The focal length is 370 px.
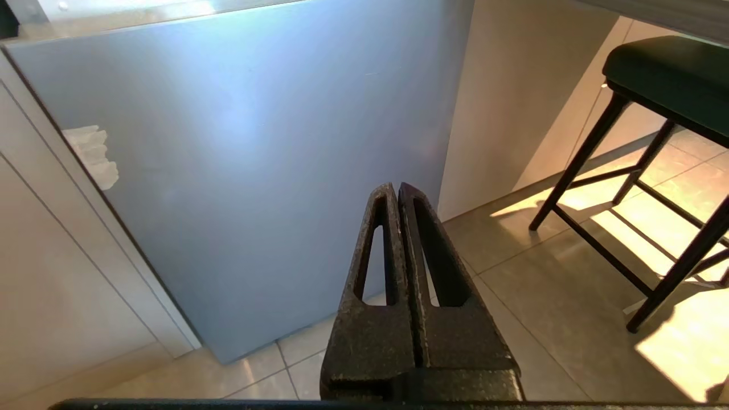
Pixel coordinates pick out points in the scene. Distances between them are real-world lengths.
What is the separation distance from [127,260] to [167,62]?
0.41 metres

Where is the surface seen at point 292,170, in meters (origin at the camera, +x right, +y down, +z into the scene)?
(-0.127, -0.059, 0.624)

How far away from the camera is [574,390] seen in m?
0.88

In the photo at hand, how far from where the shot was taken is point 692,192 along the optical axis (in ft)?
4.52

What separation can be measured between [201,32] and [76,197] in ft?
1.13

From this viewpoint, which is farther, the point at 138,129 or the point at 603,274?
the point at 603,274

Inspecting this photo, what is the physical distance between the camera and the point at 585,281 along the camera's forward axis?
43.19 inches

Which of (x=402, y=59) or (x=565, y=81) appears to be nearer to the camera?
(x=402, y=59)

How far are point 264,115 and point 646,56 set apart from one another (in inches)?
30.24

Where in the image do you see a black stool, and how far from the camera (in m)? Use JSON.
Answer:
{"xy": [660, 85], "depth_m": 0.724}

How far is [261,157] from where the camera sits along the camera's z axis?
1.902 feet

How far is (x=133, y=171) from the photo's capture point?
49.7cm

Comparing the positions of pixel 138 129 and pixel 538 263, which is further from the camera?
pixel 538 263

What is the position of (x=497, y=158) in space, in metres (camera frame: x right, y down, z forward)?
(0.372, -0.135, 1.048)

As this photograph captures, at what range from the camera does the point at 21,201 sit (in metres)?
0.53

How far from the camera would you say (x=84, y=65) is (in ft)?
1.31

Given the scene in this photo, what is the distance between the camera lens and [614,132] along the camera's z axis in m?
1.32

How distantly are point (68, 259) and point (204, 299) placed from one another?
0.23 meters
